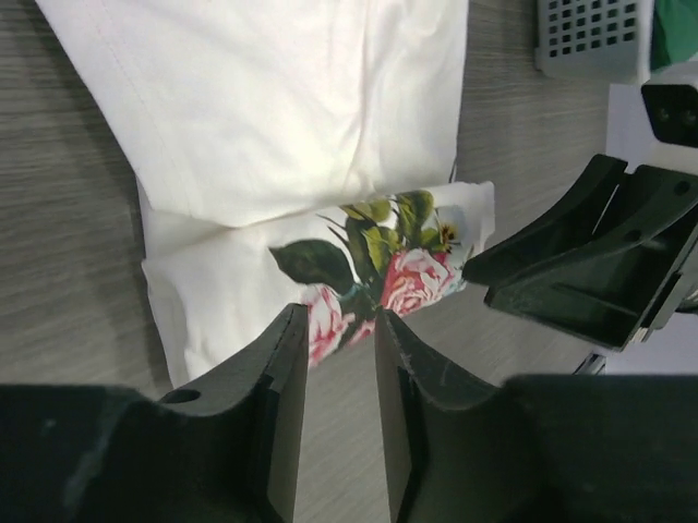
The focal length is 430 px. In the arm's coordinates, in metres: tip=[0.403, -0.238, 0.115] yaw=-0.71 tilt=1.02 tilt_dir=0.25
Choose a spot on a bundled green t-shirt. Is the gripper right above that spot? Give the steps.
Bundled green t-shirt: at (674, 27)
Going straight down, the gripper lands at: (255, 295)
Error right in the image ≈ 0.347 m
Error up in the image ≈ 0.190 m
Image right, in the arm's axes = (cos(yaw), sin(yaw)) = (cos(-0.71), sin(-0.71)) = (0.758, -0.652)
Image up, in the arm's axes = (-sin(yaw), cos(yaw)) = (0.652, 0.758)
Move = error right × image right + error up × image up = 0.347 × (0.758, -0.652) + 0.190 × (0.652, 0.758) = (0.387, -0.082) m
New position = tip + move = (0.403, -0.238) + (0.387, -0.082) = (0.790, -0.320) m
Length of the move = √(0.387² + (-0.082)²) = 0.396 m
Lined up (within 0.02 m)? 0.396 ≥ 0.02, so no
